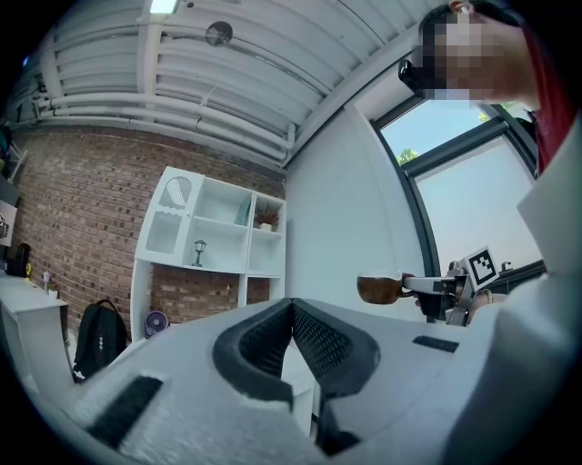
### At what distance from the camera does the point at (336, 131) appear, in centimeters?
Around 110.3 cm.

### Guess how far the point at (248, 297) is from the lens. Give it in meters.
I'd say 1.126 m.

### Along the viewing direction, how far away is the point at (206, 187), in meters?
Somewhere near 0.979 m.

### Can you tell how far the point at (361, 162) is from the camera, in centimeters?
Roughly 83.1 cm.

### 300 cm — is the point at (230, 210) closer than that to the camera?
yes

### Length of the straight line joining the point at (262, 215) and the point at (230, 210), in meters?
0.309 m

